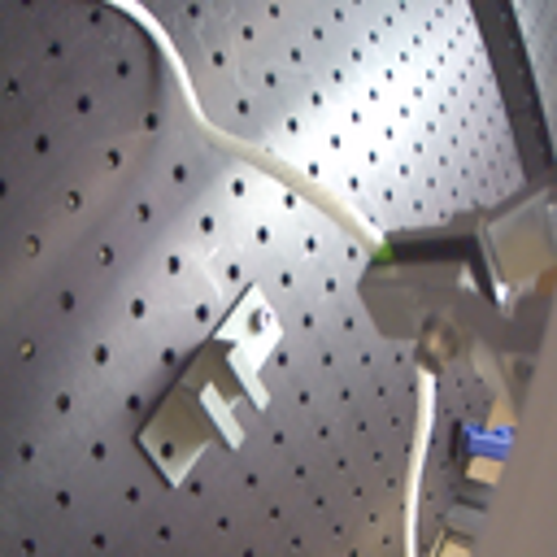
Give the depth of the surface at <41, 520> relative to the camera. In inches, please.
I'd say 7.2 inches.
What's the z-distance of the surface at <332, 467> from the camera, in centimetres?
29.1 centimetres, roughly.
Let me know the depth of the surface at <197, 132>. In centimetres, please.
It's 23.3 centimetres away.
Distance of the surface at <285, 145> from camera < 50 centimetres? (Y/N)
Y
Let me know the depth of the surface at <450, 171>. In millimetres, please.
Around 369 millimetres.
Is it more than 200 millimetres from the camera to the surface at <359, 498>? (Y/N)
Y
